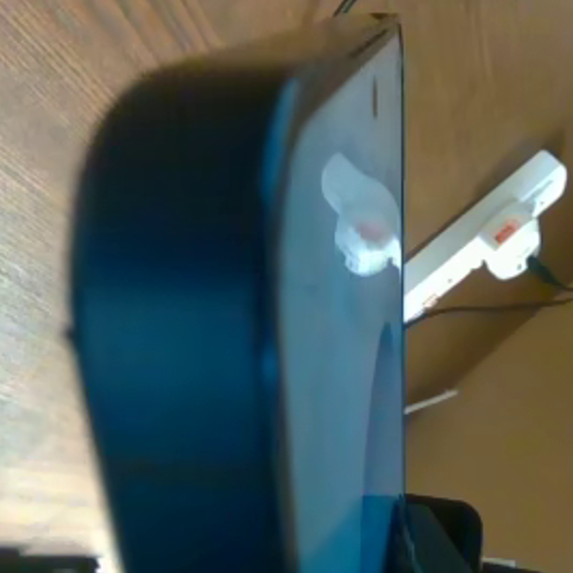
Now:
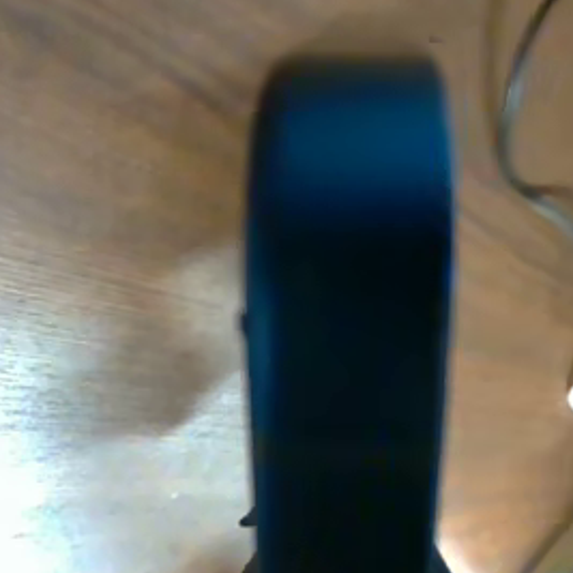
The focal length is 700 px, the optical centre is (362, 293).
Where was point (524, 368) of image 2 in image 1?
hidden
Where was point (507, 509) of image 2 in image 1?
hidden
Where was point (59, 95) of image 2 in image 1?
out of view
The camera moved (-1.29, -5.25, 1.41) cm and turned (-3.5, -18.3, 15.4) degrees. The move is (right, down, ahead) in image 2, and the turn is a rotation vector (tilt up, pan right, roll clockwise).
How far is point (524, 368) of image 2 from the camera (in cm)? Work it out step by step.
Same point in image 1: hidden, so can't triangulate
Estimated depth ≈ 52.6 cm
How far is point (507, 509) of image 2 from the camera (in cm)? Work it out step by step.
Same point in image 1: hidden, so can't triangulate
Estimated depth ≈ 70.5 cm
